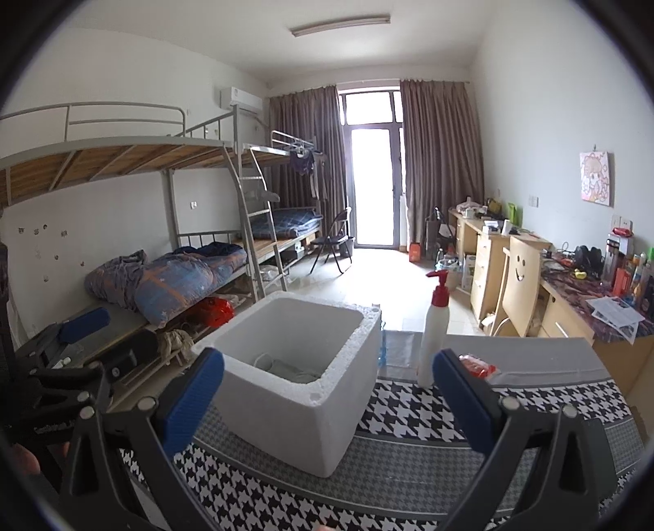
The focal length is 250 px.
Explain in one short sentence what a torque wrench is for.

It tightens bolts or nuts to a set torque.

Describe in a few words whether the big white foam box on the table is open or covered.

Open at the top

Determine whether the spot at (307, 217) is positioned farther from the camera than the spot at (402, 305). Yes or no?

yes

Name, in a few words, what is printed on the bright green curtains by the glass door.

The curtains are brownish, not green

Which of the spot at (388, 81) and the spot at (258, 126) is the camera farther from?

I think the spot at (258, 126).

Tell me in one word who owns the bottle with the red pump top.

Unknown

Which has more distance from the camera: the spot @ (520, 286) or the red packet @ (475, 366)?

Probably the spot @ (520, 286).

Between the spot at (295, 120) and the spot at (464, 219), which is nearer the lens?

The spot at (464, 219), by the look of it.

